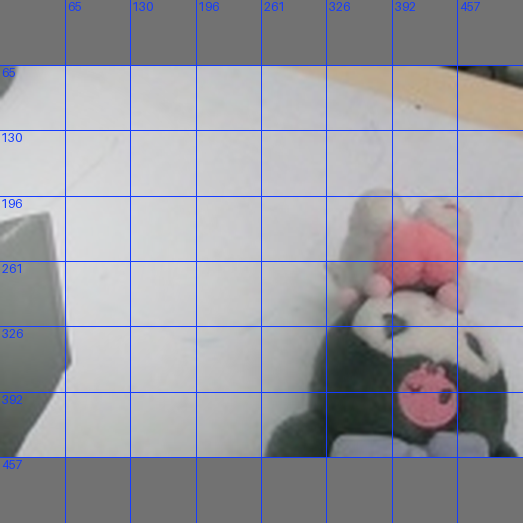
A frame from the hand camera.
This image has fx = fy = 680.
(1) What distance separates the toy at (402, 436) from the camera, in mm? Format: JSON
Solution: {"estimate_mm": 200}
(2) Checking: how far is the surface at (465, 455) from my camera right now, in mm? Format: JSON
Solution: {"estimate_mm": 195}
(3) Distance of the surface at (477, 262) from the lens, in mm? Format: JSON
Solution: {"estimate_mm": 299}
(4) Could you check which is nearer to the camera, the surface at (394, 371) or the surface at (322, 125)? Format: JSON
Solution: {"estimate": "surface at (394, 371)"}
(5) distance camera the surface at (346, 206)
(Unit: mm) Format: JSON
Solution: {"estimate_mm": 328}
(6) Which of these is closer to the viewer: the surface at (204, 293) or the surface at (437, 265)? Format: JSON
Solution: {"estimate": "surface at (437, 265)"}
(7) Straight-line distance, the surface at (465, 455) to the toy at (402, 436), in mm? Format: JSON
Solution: {"estimate_mm": 18}
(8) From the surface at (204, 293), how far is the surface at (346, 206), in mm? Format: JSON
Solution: {"estimate_mm": 85}
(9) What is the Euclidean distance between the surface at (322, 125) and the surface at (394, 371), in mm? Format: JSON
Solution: {"estimate_mm": 203}
